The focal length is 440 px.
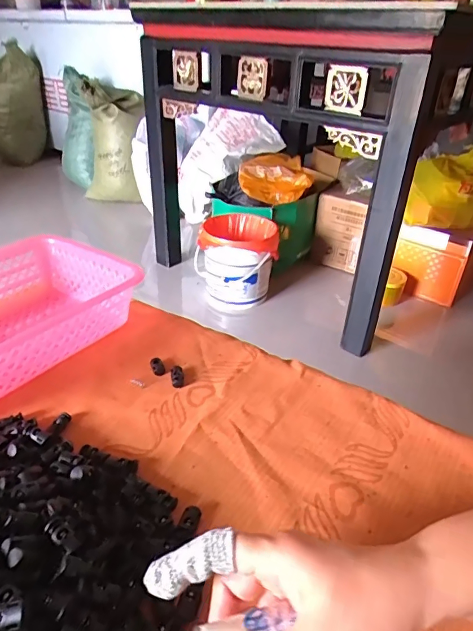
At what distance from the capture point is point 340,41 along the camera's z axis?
1.029 meters

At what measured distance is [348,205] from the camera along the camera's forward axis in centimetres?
173.5

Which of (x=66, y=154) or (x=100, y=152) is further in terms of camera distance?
(x=66, y=154)

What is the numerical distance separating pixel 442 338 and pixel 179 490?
1.573m

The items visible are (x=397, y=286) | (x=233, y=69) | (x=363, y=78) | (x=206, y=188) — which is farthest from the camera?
(x=206, y=188)

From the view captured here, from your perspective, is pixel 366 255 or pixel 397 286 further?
pixel 397 286

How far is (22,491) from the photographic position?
0.322m

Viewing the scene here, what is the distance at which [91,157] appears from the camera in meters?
2.395

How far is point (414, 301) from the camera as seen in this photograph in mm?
1674

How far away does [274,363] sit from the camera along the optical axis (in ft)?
1.681

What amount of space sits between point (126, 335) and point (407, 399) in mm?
1488

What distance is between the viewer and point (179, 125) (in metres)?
2.132

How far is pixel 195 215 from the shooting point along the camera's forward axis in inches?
86.22

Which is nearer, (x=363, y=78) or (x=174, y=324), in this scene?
(x=174, y=324)

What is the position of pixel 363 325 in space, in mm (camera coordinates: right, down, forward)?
(405, 33, 1400)

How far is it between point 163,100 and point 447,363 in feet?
4.611

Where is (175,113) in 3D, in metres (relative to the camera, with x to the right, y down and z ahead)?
(-0.199, -0.665, 1.446)

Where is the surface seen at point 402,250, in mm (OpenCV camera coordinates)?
(628, -247, 1670)

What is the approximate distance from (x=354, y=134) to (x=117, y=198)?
5.203 ft

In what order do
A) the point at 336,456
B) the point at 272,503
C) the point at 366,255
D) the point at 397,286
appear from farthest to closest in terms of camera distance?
the point at 397,286 → the point at 366,255 → the point at 336,456 → the point at 272,503

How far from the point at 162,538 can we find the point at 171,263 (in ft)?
5.040

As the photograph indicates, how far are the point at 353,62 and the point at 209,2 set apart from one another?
0.572 metres

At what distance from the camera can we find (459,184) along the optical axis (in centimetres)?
145.8
